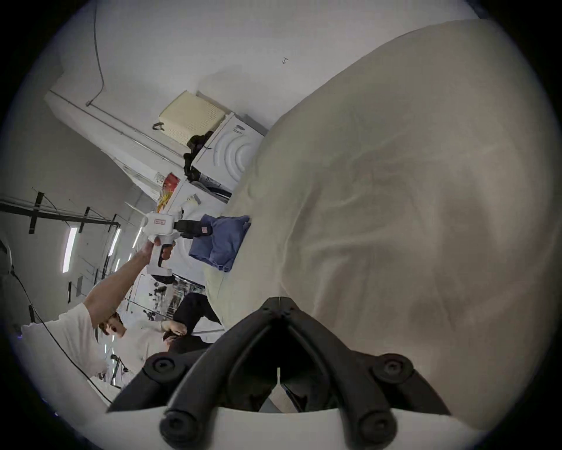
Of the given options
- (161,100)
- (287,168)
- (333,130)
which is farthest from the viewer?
(161,100)

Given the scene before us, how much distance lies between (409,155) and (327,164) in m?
0.14

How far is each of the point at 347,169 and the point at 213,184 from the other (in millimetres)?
1054

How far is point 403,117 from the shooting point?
0.495ft

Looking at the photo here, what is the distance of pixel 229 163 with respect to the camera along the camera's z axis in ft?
3.55

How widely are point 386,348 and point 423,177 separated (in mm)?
145

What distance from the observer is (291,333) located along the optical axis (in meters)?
0.07

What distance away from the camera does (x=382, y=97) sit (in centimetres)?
20.2

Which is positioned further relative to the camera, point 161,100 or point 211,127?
point 161,100

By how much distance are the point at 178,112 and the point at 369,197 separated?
146.1 centimetres

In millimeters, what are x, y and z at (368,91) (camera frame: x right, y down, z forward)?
(190, -292, 252)

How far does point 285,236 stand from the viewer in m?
0.26

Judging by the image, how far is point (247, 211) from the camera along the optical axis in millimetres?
503

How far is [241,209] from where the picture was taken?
57.6 centimetres

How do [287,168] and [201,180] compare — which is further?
[201,180]

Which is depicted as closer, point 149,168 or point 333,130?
point 333,130

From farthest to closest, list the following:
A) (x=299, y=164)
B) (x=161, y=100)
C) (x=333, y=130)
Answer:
1. (x=161, y=100)
2. (x=299, y=164)
3. (x=333, y=130)

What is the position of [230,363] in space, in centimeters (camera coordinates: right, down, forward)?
(-1.9, 5.2, 4.6)

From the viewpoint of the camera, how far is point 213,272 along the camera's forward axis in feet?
1.71

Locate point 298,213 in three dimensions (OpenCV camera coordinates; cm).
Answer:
(2.7, -1.9, 26.0)

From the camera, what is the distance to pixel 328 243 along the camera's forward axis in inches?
7.07

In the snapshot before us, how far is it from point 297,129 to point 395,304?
0.57m

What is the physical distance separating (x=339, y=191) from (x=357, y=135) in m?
0.11
